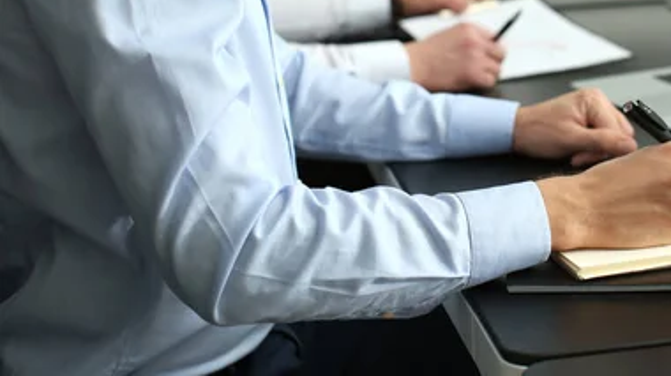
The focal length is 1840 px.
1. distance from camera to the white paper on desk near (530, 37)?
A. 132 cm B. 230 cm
B
